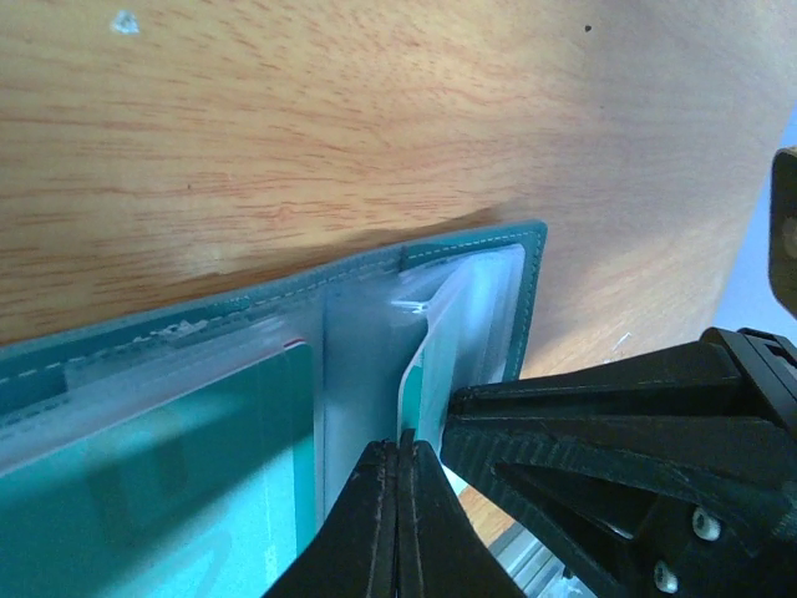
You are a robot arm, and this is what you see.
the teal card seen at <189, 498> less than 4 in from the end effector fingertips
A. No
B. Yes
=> B
